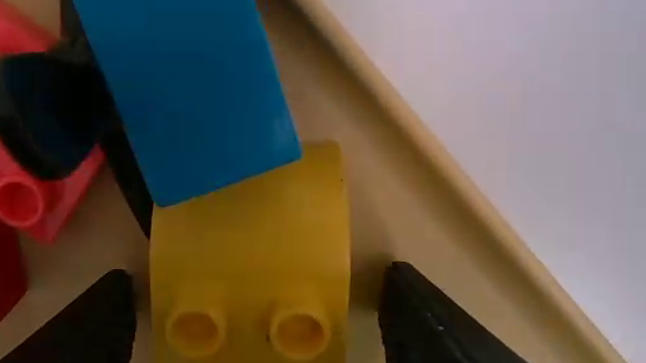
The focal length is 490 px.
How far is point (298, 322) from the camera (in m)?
0.076
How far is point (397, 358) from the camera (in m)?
0.085
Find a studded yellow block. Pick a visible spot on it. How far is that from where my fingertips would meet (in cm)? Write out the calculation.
Where the fingertips would meet: pixel (258, 293), depth ≈ 9.5 cm
Studded yellow block: pixel (252, 255), depth ≈ 7.7 cm
Ahead = object depth − fingertip depth = 7.7 − 9.5 = -1.8 cm
Right of the fingertips ≈ -0.1 cm
Down from the fingertips ≈ -1.3 cm
Distance = √(ahead² + right² + down²) = √((-1.8)² + (-0.1)² + (-1.3)²) = 2.2 cm
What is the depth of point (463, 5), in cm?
8.9
